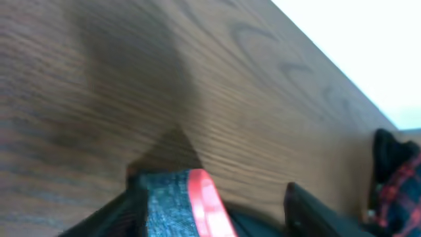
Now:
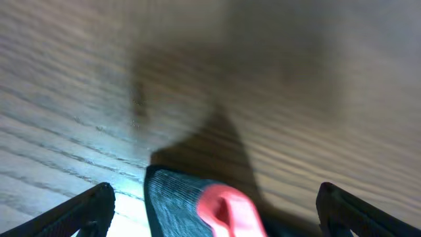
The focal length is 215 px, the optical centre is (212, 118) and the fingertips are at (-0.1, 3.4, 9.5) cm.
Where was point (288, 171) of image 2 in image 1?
[226, 169]
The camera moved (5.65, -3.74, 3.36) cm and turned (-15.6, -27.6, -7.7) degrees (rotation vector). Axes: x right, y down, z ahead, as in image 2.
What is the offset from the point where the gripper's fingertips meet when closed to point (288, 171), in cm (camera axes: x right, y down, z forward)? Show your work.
In image 1: (226, 169)
Lens distortion: small
Corrected for the turn = (226, 169) rotated by (15.6, 27.6, 7.7) degrees = (337, 121)
Disparity in y = 121 - 171 = -50 px
Pixels from centre = 121 - 118 = 3 px
Depth = (focal length * move down - pixels from centre * move ahead) / disparity = (215 * (-3.74) - 3 * 3.36) / (-50) = (-804.1 - 10.08) / (-50) = -814.18 / (-50) = 16.3 cm
Right of the camera = (x - centre x) * depth / focal length = (288 - 212) * 16.3 / 215 = 5.8 cm
Down from the camera = (y - centre y) * depth / focal length = (171 - 118) * 16.3 / 215 = 4.0 cm
From the fingertips = (right, down, depth) - fingertips = (5.8, 4.0, 16.3) - (-0.1, 3.4, 9.5) = (5.9, 0.6, 6.8) cm
Between the fingers? no
